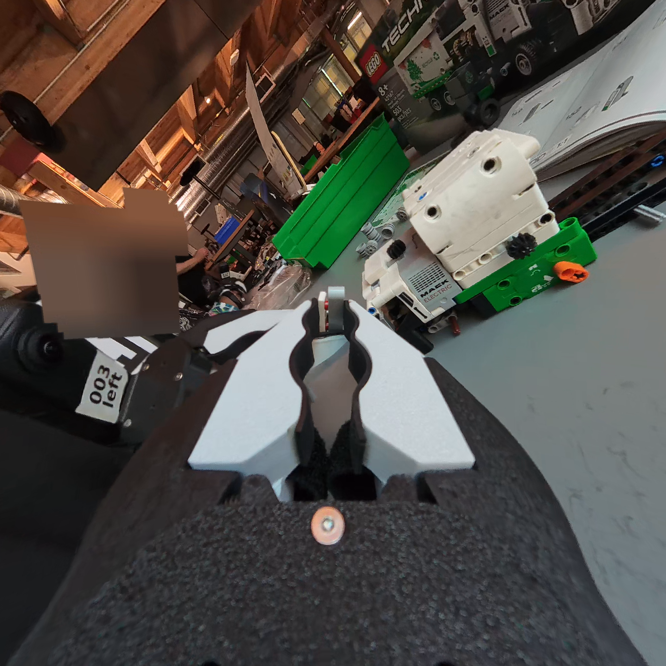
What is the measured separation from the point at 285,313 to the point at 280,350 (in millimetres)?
77

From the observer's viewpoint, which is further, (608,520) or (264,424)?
(608,520)

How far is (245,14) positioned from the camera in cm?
333.1

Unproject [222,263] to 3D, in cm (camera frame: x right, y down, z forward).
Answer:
(-99.4, -63.1, 252.2)

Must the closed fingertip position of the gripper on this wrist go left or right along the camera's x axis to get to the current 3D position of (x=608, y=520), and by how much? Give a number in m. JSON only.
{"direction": "right", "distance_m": 0.099}

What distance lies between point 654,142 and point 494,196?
0.10 m

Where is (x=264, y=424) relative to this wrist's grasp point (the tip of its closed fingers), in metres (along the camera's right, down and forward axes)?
(-0.017, 0.039, -0.080)

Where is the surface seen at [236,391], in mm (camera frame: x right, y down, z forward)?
(-28, 17, 82)

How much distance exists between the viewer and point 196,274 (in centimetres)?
234.0

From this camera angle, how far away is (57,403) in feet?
0.47

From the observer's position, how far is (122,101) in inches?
120.91

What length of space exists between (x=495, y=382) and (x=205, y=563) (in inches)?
6.40

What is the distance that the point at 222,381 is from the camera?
86 millimetres

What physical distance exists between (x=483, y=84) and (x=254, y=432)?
1.734 feet

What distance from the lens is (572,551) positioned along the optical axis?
5.0 centimetres

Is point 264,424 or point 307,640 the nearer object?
point 307,640

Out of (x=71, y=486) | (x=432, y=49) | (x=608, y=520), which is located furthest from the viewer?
(x=432, y=49)

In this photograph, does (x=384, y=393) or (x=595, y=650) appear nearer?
(x=595, y=650)

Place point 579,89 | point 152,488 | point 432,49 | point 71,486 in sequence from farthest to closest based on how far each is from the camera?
1. point 432,49
2. point 579,89
3. point 71,486
4. point 152,488

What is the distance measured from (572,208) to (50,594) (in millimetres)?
349

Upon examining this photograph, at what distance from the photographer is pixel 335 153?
3093 millimetres

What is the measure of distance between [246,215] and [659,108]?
3023 mm

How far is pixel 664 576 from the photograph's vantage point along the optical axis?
8.5 centimetres

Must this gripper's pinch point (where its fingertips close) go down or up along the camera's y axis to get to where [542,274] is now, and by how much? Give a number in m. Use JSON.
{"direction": "up", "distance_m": 0.019}

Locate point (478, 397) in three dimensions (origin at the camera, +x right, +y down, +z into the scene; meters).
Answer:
(0.085, 0.038, 0.163)

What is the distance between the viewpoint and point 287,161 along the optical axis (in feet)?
3.57

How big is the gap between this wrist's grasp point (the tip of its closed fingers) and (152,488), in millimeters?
112
